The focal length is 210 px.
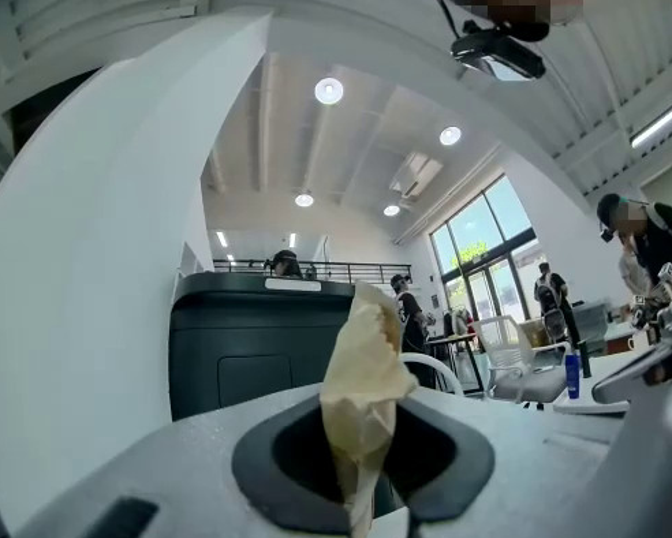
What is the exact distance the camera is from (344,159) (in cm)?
524.1

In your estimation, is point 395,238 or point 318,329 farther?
point 395,238

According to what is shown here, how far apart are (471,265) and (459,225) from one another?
4.383 ft

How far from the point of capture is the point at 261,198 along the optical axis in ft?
19.245

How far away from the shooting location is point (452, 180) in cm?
490.1

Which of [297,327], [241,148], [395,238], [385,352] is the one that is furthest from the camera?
[395,238]

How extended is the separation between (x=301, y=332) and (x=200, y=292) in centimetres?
24.0

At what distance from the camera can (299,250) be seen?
19.880ft

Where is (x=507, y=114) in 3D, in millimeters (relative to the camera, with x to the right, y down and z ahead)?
(1428, -1376, 1190)

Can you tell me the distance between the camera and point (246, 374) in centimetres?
38.9

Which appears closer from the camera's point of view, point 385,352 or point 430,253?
point 385,352

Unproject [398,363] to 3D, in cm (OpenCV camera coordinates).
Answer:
(2.8, 4.3, 8.5)

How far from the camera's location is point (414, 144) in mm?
4698

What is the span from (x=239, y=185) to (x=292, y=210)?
1.791 metres

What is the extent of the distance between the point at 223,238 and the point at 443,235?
22.146 ft

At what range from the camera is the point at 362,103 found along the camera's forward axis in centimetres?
390.8

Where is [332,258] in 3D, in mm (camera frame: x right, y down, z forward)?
(-107, -314, 6258)

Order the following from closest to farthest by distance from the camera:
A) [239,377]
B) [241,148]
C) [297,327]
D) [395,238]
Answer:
[239,377]
[297,327]
[241,148]
[395,238]

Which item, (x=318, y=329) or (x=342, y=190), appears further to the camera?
(x=342, y=190)

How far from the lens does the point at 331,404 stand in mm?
75

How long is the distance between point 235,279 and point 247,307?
8.1 centimetres

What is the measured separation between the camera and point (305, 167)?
5.495 metres

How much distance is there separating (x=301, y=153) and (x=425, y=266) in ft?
16.861
